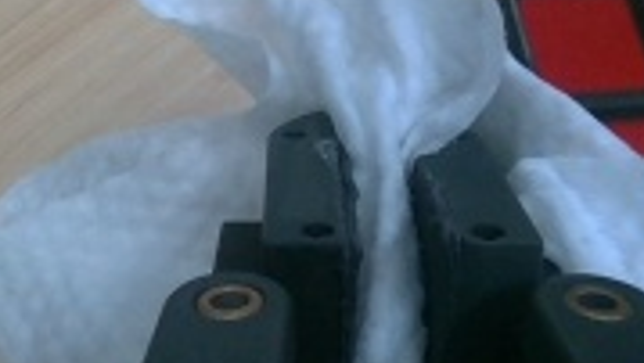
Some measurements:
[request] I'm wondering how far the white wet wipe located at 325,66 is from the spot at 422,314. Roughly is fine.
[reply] Looks like 3 centimetres.
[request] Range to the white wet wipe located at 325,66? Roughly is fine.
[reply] The white wet wipe located at 325,66 sits about 10 centimetres away.
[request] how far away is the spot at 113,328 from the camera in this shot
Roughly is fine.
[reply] Close to 12 centimetres.
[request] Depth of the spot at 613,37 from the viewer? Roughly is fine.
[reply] Its depth is about 10 centimetres.
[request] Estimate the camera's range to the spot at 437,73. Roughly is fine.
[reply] That's 10 centimetres.
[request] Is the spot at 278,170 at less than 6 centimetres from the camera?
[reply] Nope.
